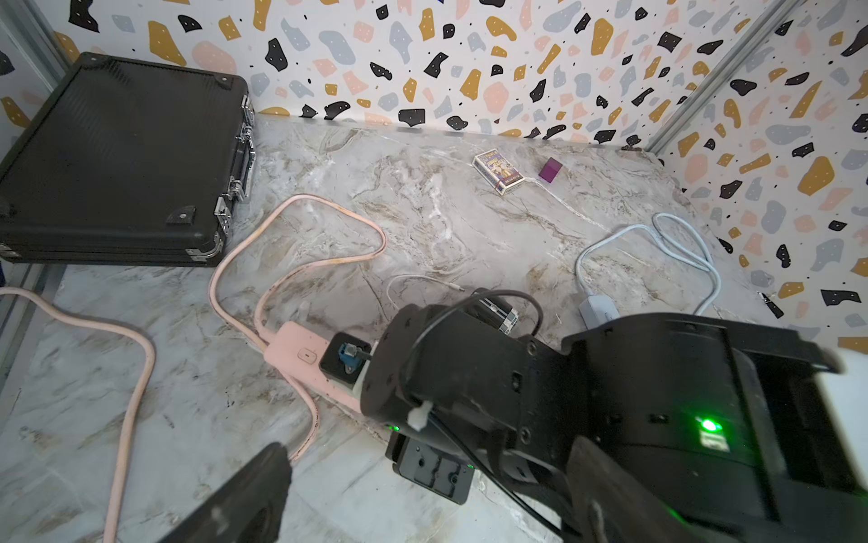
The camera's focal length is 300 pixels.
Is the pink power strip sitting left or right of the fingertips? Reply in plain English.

From what I can see, left.

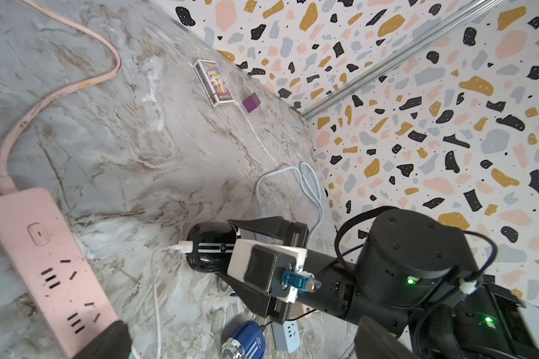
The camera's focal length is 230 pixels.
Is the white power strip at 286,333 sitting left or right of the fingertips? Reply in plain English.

From what I can see, right.

